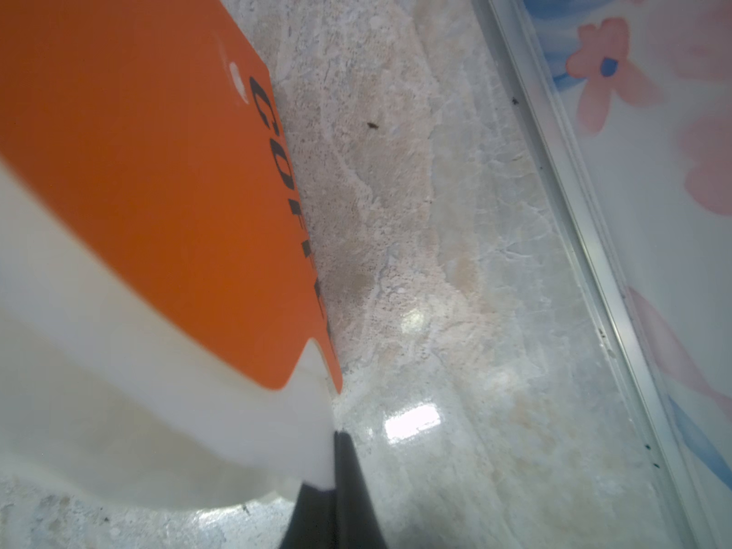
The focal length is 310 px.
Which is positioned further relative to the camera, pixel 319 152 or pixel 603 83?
pixel 603 83

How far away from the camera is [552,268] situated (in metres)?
0.150

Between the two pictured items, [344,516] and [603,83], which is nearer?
[344,516]

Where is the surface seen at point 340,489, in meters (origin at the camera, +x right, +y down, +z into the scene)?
(-0.006, 0.045, 0.069)

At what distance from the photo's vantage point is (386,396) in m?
0.154

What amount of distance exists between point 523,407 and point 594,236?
10.9cm

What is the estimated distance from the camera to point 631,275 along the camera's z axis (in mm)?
198

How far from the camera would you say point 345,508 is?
64mm

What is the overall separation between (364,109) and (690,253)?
16.0cm

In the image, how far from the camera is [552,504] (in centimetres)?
16.7

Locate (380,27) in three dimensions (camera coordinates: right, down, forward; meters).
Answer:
(0.005, -0.098, 0.131)

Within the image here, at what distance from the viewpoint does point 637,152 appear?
0.159m

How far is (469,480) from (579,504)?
5.7 cm

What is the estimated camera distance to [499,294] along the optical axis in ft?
0.494

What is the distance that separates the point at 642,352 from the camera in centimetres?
21.1

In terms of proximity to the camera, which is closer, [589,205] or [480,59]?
[480,59]

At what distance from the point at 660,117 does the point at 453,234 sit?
94mm
